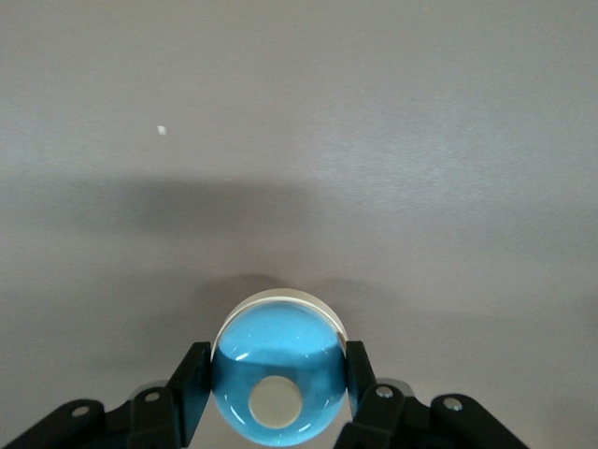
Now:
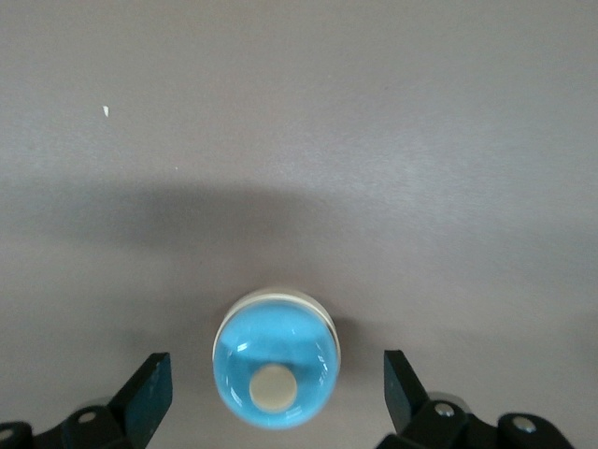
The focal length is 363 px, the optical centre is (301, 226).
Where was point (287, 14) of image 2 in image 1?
[322, 35]
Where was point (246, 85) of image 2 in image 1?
[287, 101]
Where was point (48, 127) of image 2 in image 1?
[108, 146]
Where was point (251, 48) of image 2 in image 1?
[290, 67]
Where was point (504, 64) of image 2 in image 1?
[518, 73]
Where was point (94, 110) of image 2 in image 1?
[150, 129]
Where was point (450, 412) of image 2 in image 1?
on the gripper
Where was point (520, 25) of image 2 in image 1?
[533, 37]
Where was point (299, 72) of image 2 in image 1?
[334, 88]
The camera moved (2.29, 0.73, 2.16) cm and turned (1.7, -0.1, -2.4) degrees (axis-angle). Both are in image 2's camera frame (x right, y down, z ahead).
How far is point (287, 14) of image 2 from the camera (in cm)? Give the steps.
Same point in image 1: (322, 35)
Lens distortion: small
With the camera's turn undone = (322, 35) rotated by (-1.7, 0.1, 2.4) degrees = (330, 50)
Disparity in x = 330 - 287 = 43 px
Pixels from centre = 330 - 301 = 29 px
Depth = (focal length × move right - pixels from centre × move ahead) / disparity = (363 × 2.29 - 29 × 2.16) / 43 = (831.27 - 62.64) / 43 = 768.63 / 43 = 17.9 cm
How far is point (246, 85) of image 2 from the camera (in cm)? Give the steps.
Same point in image 1: (287, 101)
Lens distortion: small
With the camera's turn undone = (287, 101) rotated by (-1.7, 0.1, 2.4) degrees = (293, 112)
Disparity in x = 293 - 246 = 47 px
Pixels from centre = 293 - 301 = -8 px
Depth = (focal length × move right - pixels from centre × move ahead) / disparity = (363 × 2.29 - (-8) × 2.16) / 47 = (831.27 - (-17.28)) / 47 = 848.55 / 47 = 18.1 cm
